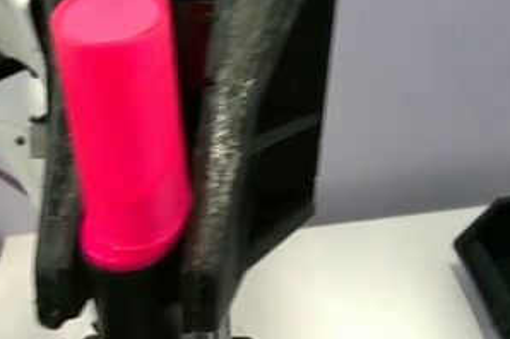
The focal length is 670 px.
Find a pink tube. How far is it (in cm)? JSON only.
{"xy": [112, 29], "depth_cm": 8.2}
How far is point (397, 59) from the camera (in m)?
0.71
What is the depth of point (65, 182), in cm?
11.2
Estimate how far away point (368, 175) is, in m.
0.80
